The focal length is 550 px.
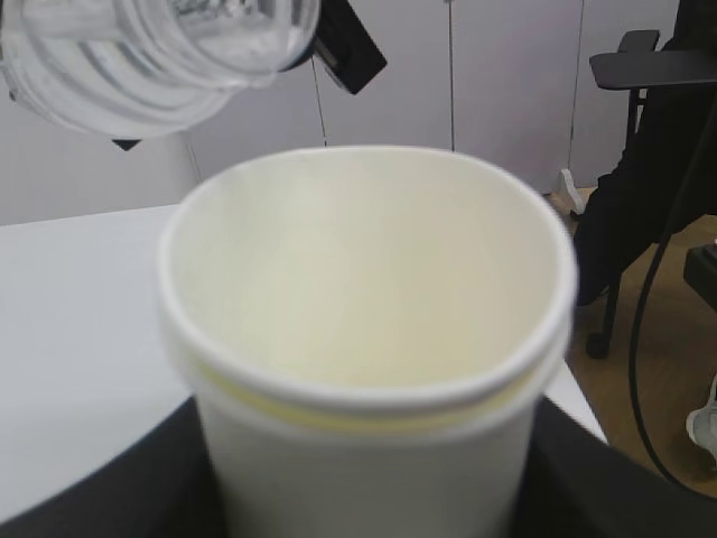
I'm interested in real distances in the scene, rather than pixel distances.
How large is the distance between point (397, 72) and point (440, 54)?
13.7 cm

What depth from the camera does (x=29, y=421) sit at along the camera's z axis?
32.6 cm

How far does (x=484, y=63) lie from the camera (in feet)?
5.468

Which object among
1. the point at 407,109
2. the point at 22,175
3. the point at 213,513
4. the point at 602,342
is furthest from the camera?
the point at 407,109

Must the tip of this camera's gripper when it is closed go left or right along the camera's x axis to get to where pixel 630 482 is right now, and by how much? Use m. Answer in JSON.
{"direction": "right", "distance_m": 0.033}

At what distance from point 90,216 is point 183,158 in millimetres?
969

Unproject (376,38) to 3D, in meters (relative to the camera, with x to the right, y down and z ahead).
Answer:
(0.053, -0.604, 1.576)

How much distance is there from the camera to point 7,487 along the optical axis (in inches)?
11.27

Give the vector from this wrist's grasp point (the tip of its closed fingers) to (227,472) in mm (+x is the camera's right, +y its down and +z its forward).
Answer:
(-21, 0, -41)

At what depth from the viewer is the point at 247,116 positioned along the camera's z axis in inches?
62.80

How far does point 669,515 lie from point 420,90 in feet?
5.561

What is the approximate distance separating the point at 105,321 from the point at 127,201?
2.575ft

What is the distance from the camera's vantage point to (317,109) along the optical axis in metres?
1.645

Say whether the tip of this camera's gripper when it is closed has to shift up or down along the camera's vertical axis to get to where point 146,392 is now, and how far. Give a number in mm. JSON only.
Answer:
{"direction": "down", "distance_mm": 54}

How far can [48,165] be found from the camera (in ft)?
2.783

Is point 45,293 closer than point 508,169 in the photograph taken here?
Yes

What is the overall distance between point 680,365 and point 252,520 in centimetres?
147.6

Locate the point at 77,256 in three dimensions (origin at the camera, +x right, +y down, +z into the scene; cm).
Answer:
(-24.9, 0.5, 49.4)

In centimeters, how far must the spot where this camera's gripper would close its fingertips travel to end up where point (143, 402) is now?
25.2

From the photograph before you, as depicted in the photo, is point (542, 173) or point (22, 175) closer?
point (22, 175)

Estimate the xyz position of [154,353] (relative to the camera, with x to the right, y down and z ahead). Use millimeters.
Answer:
(-136, 68, 368)

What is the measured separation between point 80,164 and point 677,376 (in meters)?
1.335

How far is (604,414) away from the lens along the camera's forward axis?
3.953 ft

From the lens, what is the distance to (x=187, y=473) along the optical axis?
0.249 ft

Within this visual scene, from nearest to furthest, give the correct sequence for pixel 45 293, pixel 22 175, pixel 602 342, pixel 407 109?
pixel 45 293, pixel 22 175, pixel 602 342, pixel 407 109

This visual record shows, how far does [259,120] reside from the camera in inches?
63.58

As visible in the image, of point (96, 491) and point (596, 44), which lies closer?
point (96, 491)
